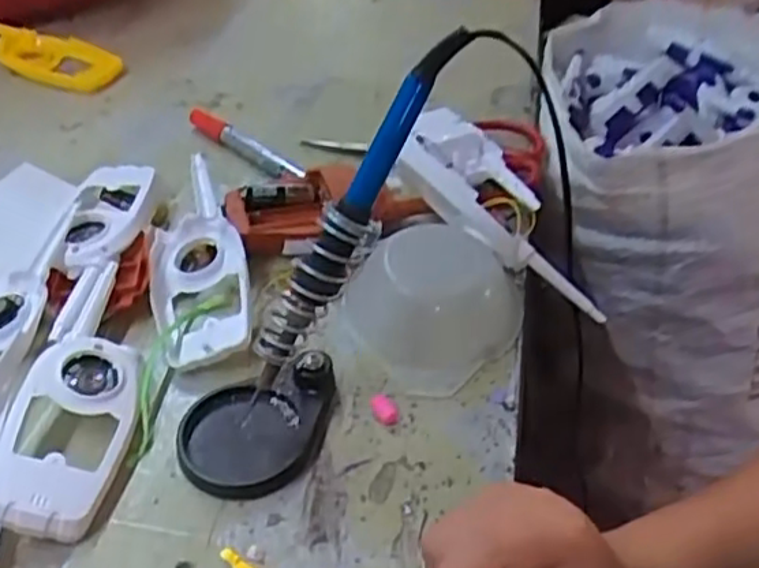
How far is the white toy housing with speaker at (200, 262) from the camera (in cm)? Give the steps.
Opposite edges: (195, 154), (204, 365)
Actual size across the view ≈ 13.2 cm
Size in pixels = √((204 − 195)² + (365 − 154)²) = 211 px
Focal length ≈ 790 px
Distance from the camera = focal length × actual size / size in pixels = 790 × 13.2 / 211 = 49.4 cm
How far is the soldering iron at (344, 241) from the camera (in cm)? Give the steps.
Opposite edges: (457, 29), (243, 421)
Actual size across the view ≈ 21.3 cm
Size in pixels = √((457 − 243)² + (421 − 29)²) = 447 px
Distance from the camera = focal length × actual size / size in pixels = 790 × 21.3 / 447 = 37.6 cm
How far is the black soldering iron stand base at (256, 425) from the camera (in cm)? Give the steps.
Opposite edges: (178, 465), (335, 394)
Actual size across the view ≈ 8.9 cm
Size in pixels = √((335 − 178)² + (465 − 394)²) = 172 px
Distance from the camera = focal length × actual size / size in pixels = 790 × 8.9 / 172 = 40.9 cm
